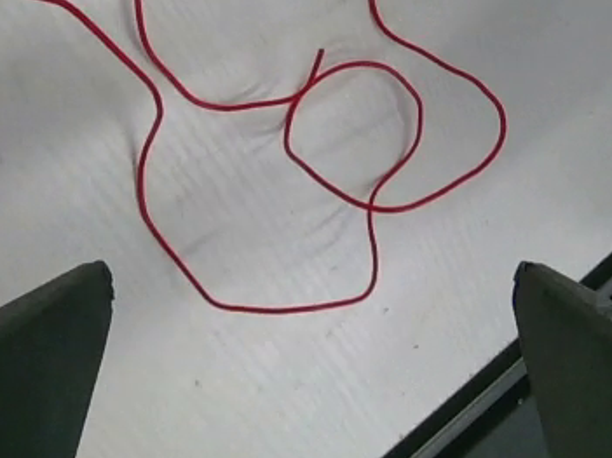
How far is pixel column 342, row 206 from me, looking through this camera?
26.3 cm
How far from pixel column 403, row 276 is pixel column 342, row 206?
4.8 cm
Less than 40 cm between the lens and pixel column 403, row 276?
yes
